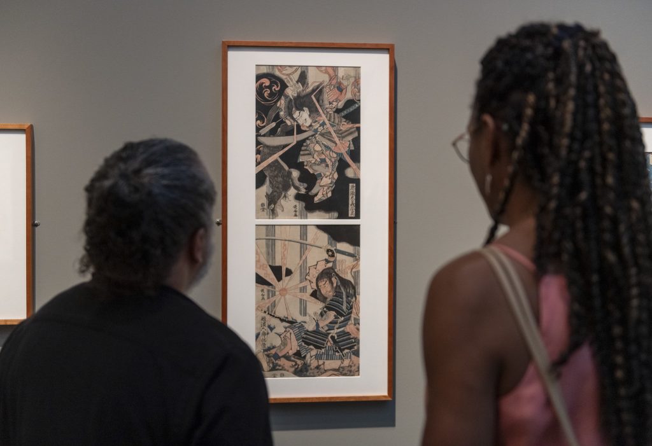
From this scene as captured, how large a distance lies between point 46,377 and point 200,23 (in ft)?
4.44

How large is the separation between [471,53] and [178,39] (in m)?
0.95

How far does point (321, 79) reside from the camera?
1880mm

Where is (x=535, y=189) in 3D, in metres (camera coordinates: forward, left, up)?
(0.68, -0.24, 0.04)

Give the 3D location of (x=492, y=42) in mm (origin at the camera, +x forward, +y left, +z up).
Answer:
(1956, -550, 595)

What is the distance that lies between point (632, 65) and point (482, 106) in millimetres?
1623

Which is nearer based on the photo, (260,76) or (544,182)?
(544,182)

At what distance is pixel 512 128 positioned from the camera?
2.25 ft

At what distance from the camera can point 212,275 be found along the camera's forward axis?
1.89 m

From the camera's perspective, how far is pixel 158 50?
188cm

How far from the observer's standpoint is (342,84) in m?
1.88

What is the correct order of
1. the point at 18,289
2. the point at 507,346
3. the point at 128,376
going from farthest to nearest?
1. the point at 18,289
2. the point at 128,376
3. the point at 507,346

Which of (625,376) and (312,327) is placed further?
(312,327)

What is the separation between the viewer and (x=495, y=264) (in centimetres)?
64

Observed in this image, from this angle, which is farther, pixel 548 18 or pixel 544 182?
pixel 548 18

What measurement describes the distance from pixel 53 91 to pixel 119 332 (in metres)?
1.32

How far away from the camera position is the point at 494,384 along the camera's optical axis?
2.11 ft

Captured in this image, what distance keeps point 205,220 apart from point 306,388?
114 cm

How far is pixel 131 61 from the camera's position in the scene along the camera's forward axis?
1877 millimetres

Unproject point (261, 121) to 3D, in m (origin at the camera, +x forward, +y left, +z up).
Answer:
(1.87, 0.20, 0.32)

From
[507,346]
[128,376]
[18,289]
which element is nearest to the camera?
[507,346]

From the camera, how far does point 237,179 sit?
1.87 meters

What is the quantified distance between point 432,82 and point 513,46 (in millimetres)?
1267
